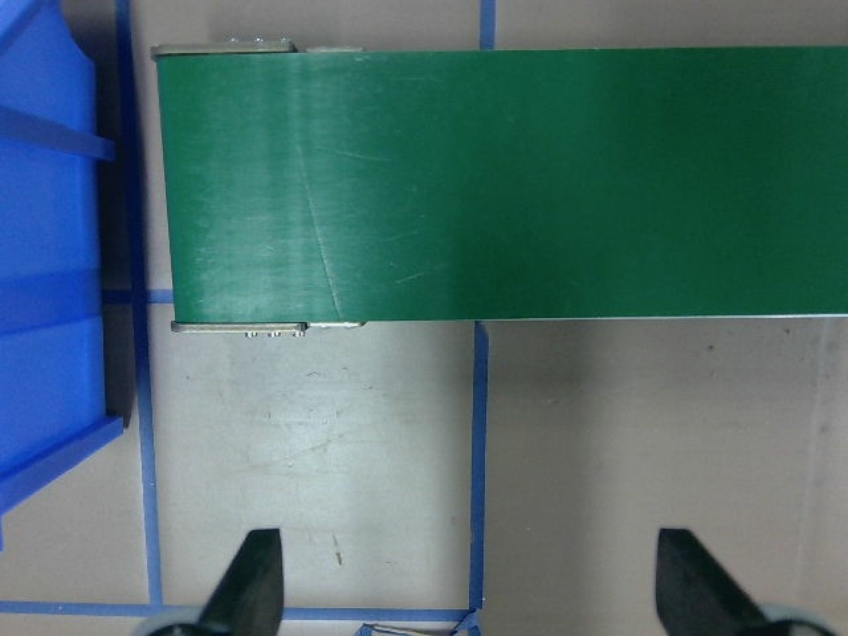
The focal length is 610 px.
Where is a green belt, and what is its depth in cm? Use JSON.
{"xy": [657, 182], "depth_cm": 35.1}
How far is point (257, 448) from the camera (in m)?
0.446
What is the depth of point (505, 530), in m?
0.453
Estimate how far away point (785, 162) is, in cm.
34.8
